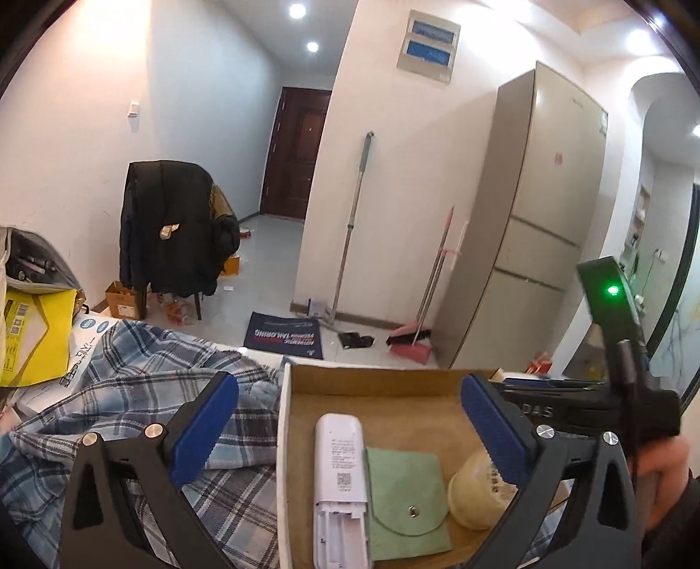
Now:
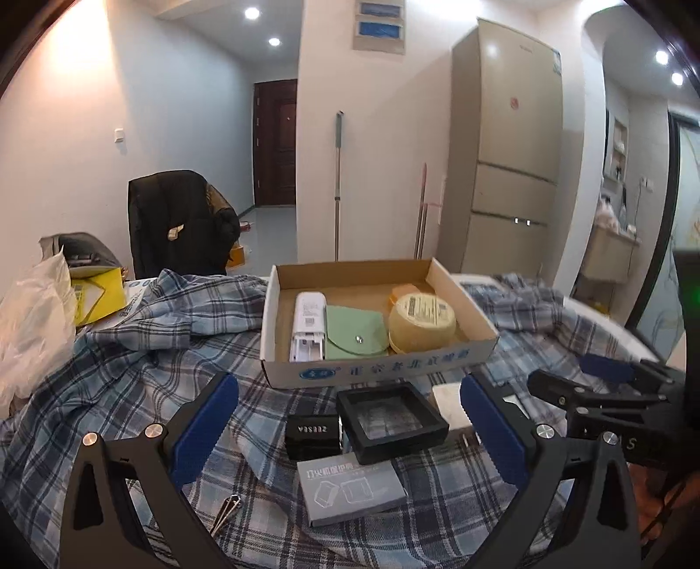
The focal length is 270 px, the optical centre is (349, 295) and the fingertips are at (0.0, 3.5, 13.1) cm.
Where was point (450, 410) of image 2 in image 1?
out of view
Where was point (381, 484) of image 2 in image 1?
out of view
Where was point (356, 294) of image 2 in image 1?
[399, 415]
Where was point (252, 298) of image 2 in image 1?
[250, 412]
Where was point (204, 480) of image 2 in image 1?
out of view
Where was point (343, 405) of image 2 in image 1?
out of view
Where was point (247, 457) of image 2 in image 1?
out of view
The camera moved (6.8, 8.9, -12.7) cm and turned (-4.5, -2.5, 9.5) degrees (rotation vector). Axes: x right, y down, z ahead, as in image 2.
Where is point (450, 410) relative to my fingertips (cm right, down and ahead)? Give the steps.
Match in image 1: out of view, so can't triangulate
Estimated depth: about 19.6 cm
Right of the camera: about 8.3 cm
Down from the camera: about 9.4 cm
Offset = (right, down, depth) - fingertips = (8.3, 9.4, 19.6) - (0.0, 3.5, 13.1) = (8.3, 5.9, 6.5) cm
If I closed now, would that point be between the fingertips? no
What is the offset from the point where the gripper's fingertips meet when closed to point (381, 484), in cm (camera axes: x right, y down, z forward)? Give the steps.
Match in image 1: out of view, so can't triangulate
Estimated depth: about 14.3 cm
Right of the camera: about 2.1 cm
Down from the camera: about 12.3 cm
Offset = (right, down, depth) - fingertips = (2.1, 12.3, 14.3) - (0.0, 3.5, 13.1) = (2.1, 8.8, 1.2) cm
If I closed now, would that point be between the fingertips? no
